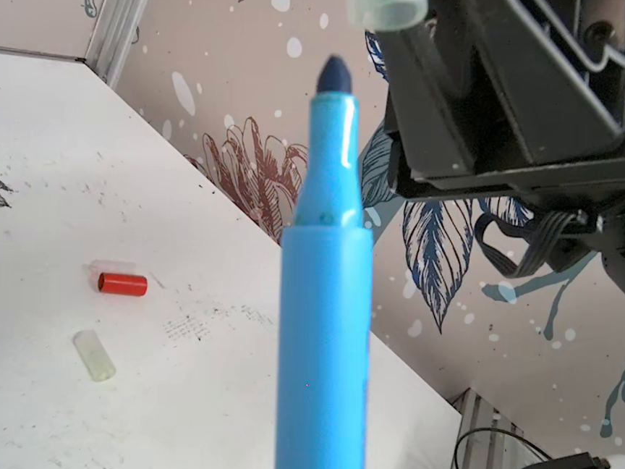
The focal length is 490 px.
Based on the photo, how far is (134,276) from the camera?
0.433 meters

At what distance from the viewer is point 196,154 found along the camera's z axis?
0.772m

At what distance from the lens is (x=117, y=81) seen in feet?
2.646

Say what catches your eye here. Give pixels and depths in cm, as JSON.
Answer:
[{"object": "red cap", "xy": [122, 283], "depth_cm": 42.1}]

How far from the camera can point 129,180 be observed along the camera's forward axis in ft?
1.884

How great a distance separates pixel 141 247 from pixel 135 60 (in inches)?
16.04

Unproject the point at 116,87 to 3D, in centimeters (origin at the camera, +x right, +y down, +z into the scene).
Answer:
(-31.7, -21.9, 81.0)

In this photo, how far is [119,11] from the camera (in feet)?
2.486

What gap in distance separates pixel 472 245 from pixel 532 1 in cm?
53.8

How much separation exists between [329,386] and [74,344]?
1.151ft

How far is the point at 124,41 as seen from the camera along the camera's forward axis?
77.6cm

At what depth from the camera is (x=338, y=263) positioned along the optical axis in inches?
2.67

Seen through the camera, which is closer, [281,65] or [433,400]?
[433,400]

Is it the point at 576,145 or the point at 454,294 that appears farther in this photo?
the point at 454,294

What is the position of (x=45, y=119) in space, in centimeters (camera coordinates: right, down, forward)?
(-30.5, -12.1, 56.7)

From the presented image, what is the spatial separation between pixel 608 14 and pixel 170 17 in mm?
725

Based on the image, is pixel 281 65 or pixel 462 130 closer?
pixel 462 130

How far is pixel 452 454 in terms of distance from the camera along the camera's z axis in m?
0.530
